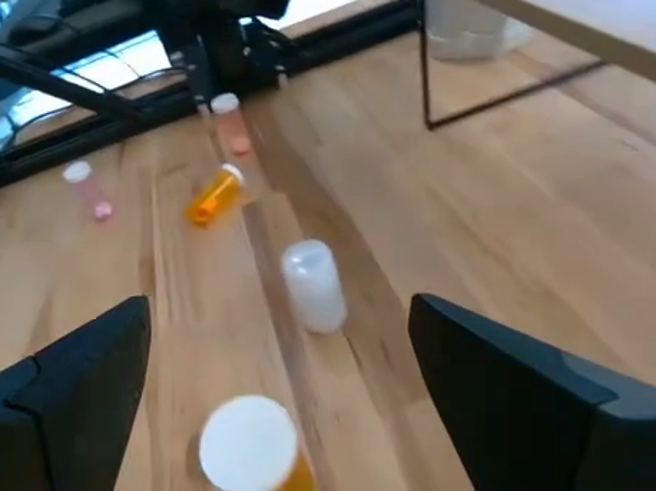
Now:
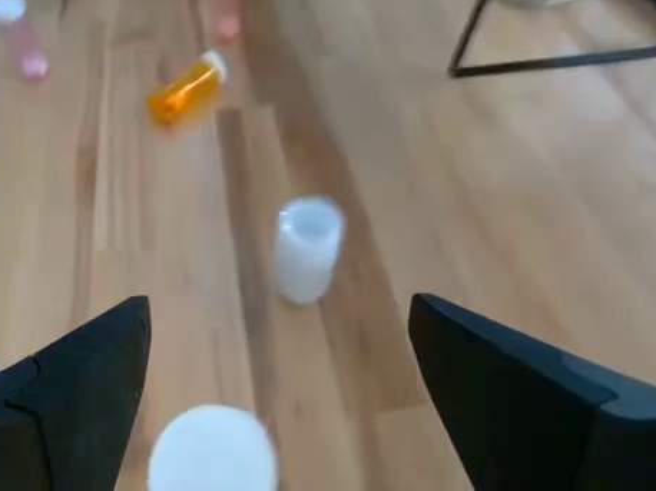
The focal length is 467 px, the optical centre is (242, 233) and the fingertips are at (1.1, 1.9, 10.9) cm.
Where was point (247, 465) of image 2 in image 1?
[275, 445]
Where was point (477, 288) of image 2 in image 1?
[486, 296]
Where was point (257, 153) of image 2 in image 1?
[278, 230]
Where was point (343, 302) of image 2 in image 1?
[362, 327]
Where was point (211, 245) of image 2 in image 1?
[249, 305]
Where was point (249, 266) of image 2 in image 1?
[282, 315]
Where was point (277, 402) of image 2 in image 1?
[318, 415]
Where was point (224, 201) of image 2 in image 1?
[256, 272]
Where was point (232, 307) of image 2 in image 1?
[272, 349]
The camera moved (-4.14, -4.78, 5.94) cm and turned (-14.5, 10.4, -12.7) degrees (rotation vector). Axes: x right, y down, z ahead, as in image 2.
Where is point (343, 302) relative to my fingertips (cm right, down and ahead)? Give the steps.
Same point in image 1: (362, 327)
Lens distortion: small
Without the rotation = (362, 327) rotated by (14.5, -10.4, 12.7) degrees = (264, 221)
Parallax in y = 221 − 302 = -81 px
Pixels from centre = 221 − 233 = -12 px
Depth = (focal length × move down − pixels from centre × move ahead) / parallax = (467 × (-4.78) − (-12) × 5.94) / (-81) = (-2232.26 − (-71.28)) / (-81) = -2160.98 / (-81) = 26.7 cm
Right of the camera = (x − centre x) × depth / focal length = (343 − 242) × 26.7 / 467 = 5.8 cm
Down from the camera = (y − centre y) × depth / focal length = (302 − 233) × 26.7 / 467 = 3.9 cm
From the fingertips = (right, down, depth) − fingertips = (5.8, 3.9, 26.7) − (1.1, 1.9, 10.9) = (4.7, 2.0, 15.8) cm
Would closing now pinch that exact spot? no
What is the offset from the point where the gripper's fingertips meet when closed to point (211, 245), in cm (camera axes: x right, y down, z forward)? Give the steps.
Same point in image 1: (249, 305)
Lens distortion: small
Without the rotation = (249, 305) rotated by (14.5, -10.4, 12.7) degrees = (161, 177)
Parallax in y = 177 − 245 = -68 px
Pixels from centre = 177 − 233 = -56 px
Depth = (focal length × move down − pixels from centre × move ahead) / parallax = (467 × (-4.78) − (-56) × 5.94) / (-68) = (-2232.26 − (-332.64)) / (-68) = -1899.62 / (-68) = 27.9 cm
Right of the camera = (x − centre x) × depth / focal length = (211 − 242) × 27.9 / 467 = -1.9 cm
Down from the camera = (y − centre y) × depth / focal length = (245 − 233) × 27.9 / 467 = 0.7 cm
From the fingertips = (right, down, depth) − fingertips = (-1.9, 0.7, 27.9) − (1.1, 1.9, 10.9) = (-3.0, -1.2, 17.0) cm
Would closing now pinch that exact spot? no
